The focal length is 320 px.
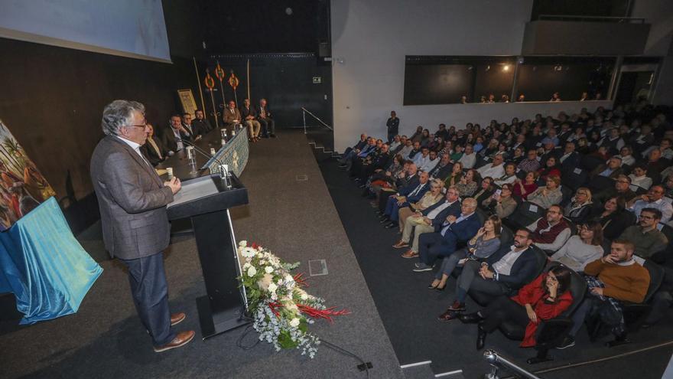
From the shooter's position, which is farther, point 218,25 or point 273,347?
point 218,25

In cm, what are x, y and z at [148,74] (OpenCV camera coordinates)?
(-356, -218, 601)

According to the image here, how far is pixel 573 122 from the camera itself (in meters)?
9.75

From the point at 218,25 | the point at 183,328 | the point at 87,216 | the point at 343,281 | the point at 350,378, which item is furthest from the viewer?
the point at 218,25

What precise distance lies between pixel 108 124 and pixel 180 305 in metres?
1.59

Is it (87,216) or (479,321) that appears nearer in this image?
(479,321)

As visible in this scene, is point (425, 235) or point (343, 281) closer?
point (343, 281)

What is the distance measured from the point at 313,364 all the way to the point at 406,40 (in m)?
10.5

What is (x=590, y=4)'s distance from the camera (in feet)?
36.0

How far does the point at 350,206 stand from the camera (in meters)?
6.52

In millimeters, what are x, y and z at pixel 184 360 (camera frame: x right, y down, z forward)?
(-974, 1094, 2031)

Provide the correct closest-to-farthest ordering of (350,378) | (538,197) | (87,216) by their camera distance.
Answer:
(350,378)
(87,216)
(538,197)

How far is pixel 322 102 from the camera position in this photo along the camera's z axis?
10.8m

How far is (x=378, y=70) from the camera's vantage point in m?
10.5

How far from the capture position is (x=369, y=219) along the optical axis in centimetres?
591

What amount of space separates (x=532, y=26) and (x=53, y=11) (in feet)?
40.2

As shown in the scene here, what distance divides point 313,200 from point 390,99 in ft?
23.8

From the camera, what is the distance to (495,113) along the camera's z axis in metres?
11.5

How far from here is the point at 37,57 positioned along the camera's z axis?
320 cm

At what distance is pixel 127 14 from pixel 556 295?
257 inches

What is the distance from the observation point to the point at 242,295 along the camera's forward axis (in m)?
2.27

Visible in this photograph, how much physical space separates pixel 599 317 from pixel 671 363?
2289 millimetres

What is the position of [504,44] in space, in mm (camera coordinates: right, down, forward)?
(5714, -4946, 10781)
